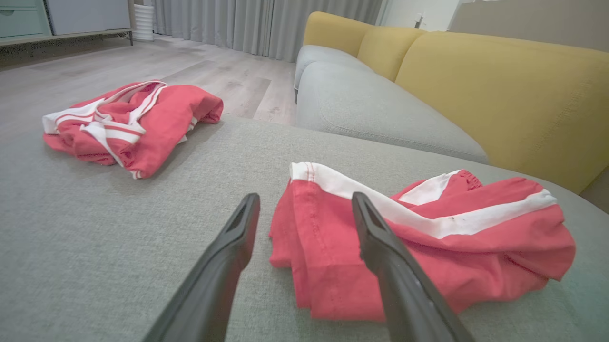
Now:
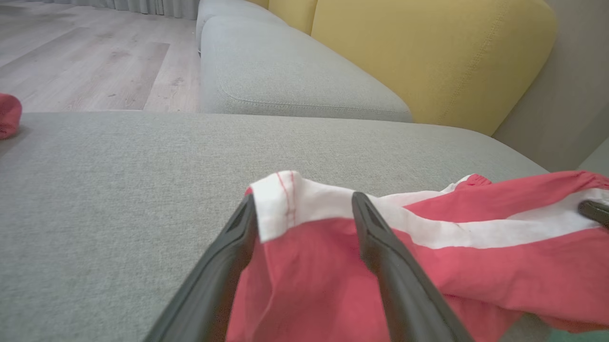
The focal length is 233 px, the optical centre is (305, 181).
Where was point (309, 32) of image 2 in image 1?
[393, 80]
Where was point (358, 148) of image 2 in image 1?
[436, 170]
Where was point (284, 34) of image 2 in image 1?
[372, 80]
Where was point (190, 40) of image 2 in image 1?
[287, 78]
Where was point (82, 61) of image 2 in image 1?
[207, 86]
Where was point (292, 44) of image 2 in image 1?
[380, 89]
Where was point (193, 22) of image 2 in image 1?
[291, 64]
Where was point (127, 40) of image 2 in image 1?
[240, 74]
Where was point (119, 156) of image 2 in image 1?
[279, 144]
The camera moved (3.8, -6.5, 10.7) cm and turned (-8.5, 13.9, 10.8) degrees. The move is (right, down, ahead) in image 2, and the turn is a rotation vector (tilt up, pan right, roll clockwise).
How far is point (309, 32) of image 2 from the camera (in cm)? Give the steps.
Same point in image 1: (393, 80)
Lens distortion: small
With the camera's turn undone = (393, 80) rotated by (8.5, -13.9, -10.8) degrees = (314, 32)
Disparity in x = 314 - 309 = 5 px, too small to triangulate
Estimated depth ≈ 143.3 cm
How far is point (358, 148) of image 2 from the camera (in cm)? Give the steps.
Same point in image 1: (436, 170)
Lens distortion: small
With the camera's turn undone = (436, 170) rotated by (8.5, -13.9, -10.8) degrees = (365, 120)
Disparity in y = 120 - 148 = -28 px
Pixels from centre = 120 - 181 = -61 px
Depth = (focal length · move down - pixels from centre · move ahead) / disparity = (233 · (-6.5) - (-61) · 10.7) / (-28) = (-1514.5 - (-652.7)) / (-28) = -861.8 / (-28) = 30.8 cm
